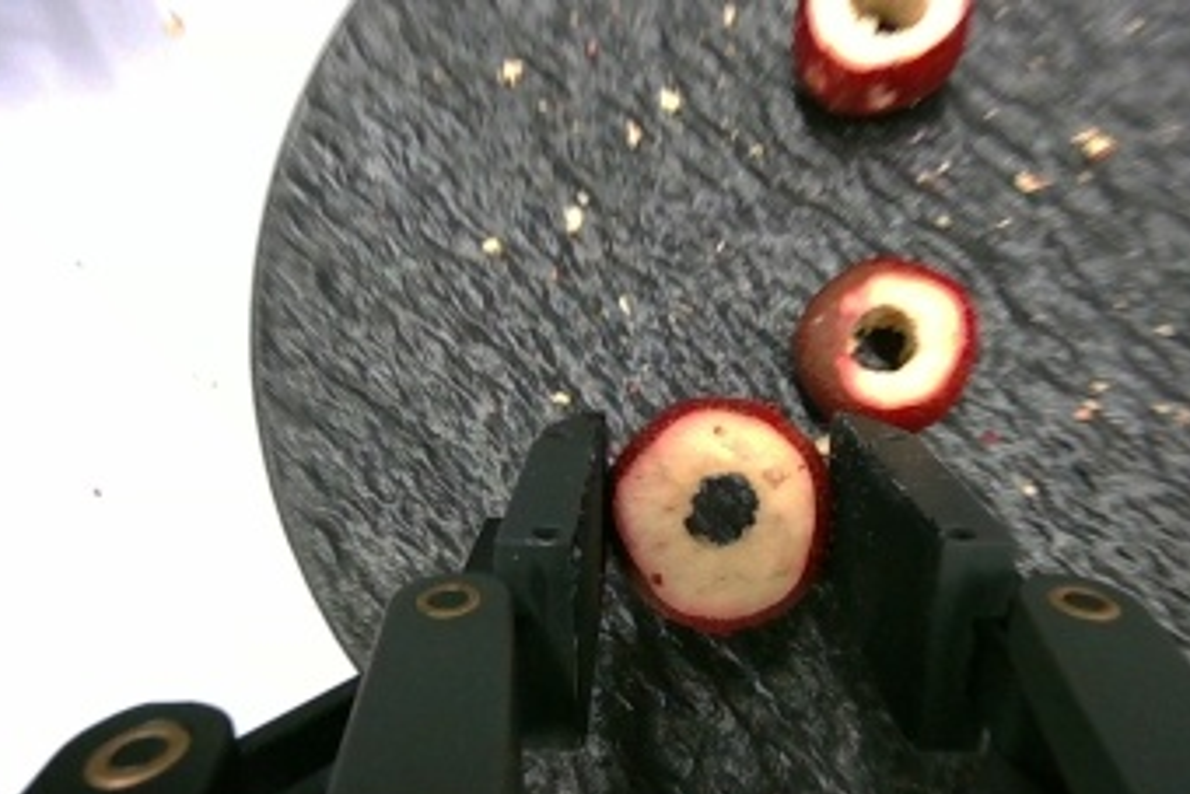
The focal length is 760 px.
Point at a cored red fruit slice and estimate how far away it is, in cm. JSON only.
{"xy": [719, 515], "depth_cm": 9.7}
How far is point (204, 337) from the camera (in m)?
0.171
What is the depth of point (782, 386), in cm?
13.8
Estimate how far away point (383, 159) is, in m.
0.149
